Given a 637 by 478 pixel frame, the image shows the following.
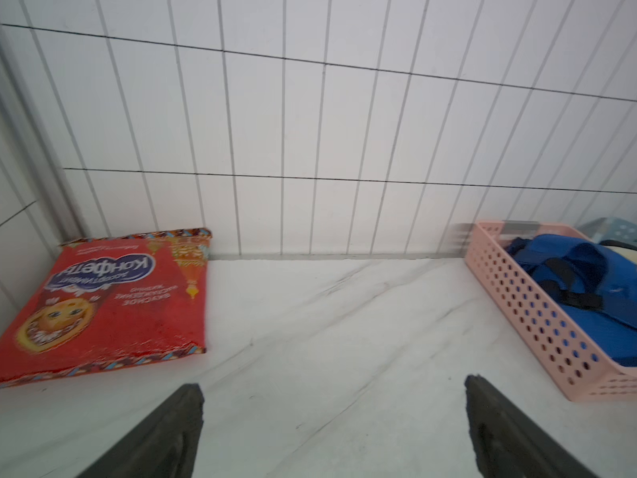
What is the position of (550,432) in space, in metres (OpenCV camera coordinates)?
(0.257, 0.201, 0.293)

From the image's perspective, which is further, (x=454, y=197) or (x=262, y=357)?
(x=454, y=197)

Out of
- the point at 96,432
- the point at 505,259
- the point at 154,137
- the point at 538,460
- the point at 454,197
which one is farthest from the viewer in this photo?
the point at 454,197

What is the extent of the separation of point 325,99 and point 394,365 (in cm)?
33.7

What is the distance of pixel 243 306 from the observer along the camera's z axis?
38.7cm

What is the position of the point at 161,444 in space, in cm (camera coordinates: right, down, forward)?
(-4.3, 5.2, 7.3)

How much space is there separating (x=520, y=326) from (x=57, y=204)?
2.206 feet

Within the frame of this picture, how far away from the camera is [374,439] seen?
27.1 cm

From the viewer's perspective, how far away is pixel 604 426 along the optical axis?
304 millimetres

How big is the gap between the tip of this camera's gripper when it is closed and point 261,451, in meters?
0.22

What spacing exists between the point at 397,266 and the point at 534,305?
0.659 feet

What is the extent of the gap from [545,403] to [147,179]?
1.888 feet

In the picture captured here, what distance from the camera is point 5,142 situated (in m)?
0.31

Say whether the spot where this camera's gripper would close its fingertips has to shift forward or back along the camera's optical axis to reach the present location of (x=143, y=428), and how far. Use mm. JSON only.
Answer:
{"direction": "back", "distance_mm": 24}

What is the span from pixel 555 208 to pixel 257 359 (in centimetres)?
65.1

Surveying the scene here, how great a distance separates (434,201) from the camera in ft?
1.63

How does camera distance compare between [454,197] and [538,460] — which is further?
[454,197]

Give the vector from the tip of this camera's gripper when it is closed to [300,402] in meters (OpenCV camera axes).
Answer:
(-0.020, 0.116, 0.196)

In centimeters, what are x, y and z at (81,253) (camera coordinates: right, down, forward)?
(-33.4, 2.0, 38.2)

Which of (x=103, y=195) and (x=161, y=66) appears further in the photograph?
(x=103, y=195)

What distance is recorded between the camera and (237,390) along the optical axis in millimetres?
295

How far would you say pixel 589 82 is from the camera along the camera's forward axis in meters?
0.42

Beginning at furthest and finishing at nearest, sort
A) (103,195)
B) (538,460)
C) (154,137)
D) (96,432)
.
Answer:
1. (103,195)
2. (154,137)
3. (96,432)
4. (538,460)

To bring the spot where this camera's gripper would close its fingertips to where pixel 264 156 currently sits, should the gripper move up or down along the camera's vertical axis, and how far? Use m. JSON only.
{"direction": "up", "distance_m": 0.162}

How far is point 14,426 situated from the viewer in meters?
0.24

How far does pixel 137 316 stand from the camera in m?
0.32

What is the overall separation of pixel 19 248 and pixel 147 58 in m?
0.29
